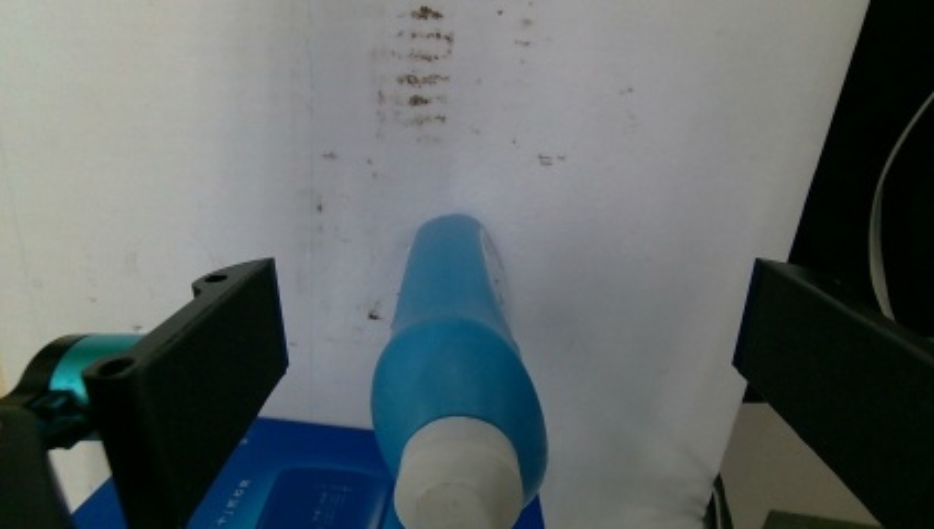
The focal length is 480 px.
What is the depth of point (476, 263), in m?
0.20
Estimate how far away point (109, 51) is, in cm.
26.1
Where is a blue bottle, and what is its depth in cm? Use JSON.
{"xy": [459, 422], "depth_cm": 12.5}
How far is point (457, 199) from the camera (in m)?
0.29
